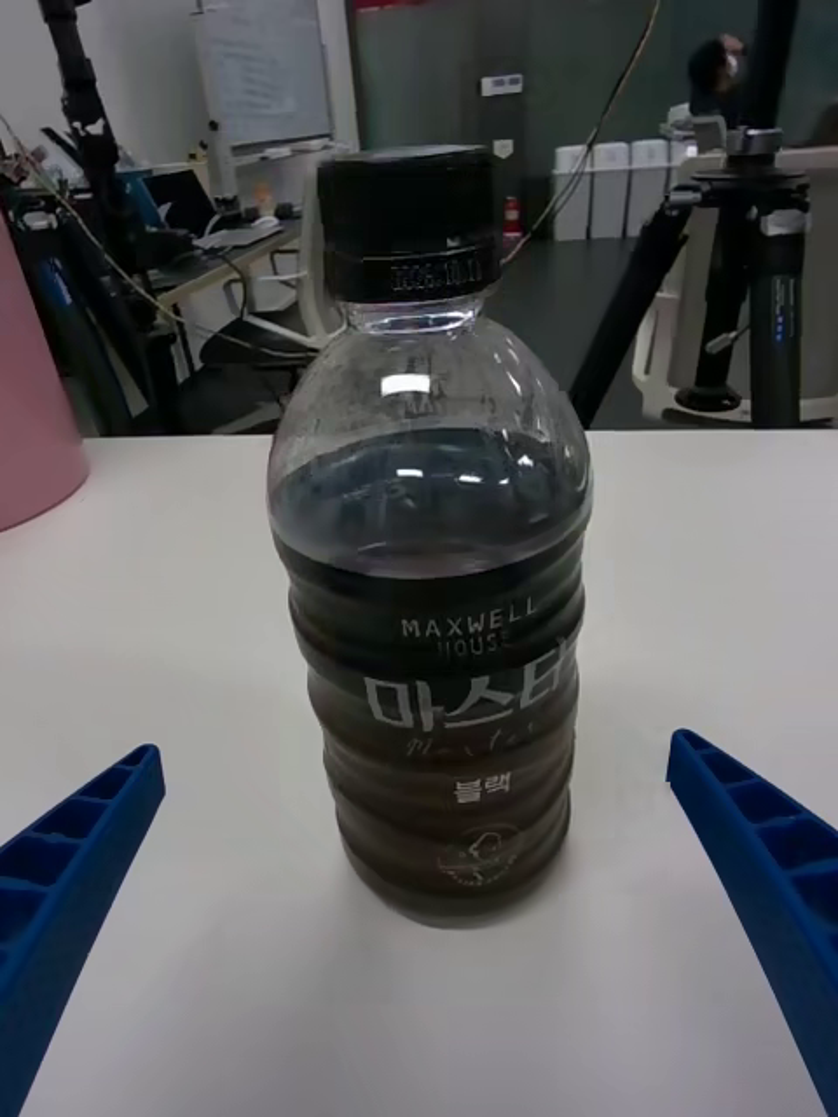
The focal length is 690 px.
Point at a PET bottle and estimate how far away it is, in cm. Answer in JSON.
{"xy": [430, 576], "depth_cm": 12.1}
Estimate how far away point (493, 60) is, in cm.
557.7
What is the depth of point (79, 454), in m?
0.45
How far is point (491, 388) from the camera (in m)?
0.12
